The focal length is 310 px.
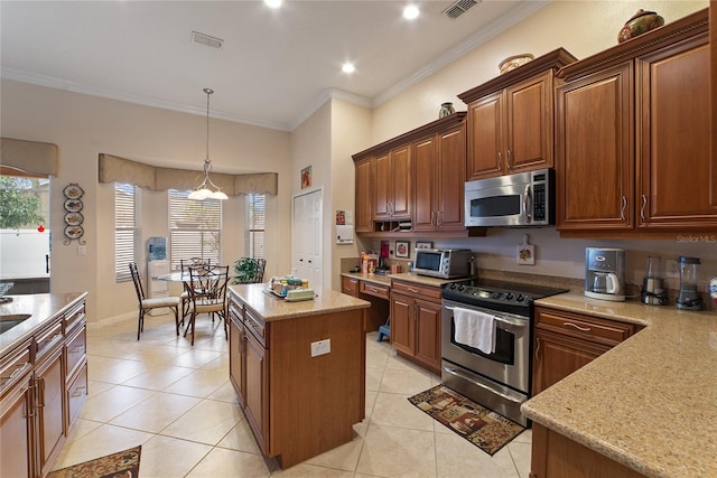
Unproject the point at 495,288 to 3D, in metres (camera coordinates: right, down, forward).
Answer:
(1.20, 0.43, 2.73)

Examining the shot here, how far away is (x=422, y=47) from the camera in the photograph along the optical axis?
344cm

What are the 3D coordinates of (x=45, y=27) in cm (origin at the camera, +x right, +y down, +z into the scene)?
(-309, -209, 310)

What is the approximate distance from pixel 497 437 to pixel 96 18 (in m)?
4.92

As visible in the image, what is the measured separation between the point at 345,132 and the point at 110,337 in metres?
4.16

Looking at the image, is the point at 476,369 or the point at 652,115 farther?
the point at 476,369

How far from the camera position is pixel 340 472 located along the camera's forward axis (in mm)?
1805

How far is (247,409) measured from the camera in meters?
2.19

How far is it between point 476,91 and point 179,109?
4.40m

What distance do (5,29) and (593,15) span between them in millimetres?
5388

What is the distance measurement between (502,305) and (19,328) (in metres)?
2.82

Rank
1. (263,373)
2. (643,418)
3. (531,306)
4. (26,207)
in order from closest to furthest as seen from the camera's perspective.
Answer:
(643,418) < (263,373) < (531,306) < (26,207)

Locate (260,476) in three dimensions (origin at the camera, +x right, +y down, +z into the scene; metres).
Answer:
(-0.56, 1.35, 1.78)

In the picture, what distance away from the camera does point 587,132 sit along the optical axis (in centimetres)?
216

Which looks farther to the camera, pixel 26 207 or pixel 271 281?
pixel 26 207

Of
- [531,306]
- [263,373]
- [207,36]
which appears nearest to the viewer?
[263,373]

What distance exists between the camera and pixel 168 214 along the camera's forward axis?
553cm

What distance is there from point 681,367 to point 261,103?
523 centimetres

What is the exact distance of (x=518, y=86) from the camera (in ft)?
8.30

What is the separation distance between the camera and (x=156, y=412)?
2.41 metres

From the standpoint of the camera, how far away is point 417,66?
3.82 m

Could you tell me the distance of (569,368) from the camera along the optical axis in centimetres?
202

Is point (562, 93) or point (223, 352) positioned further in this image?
point (223, 352)
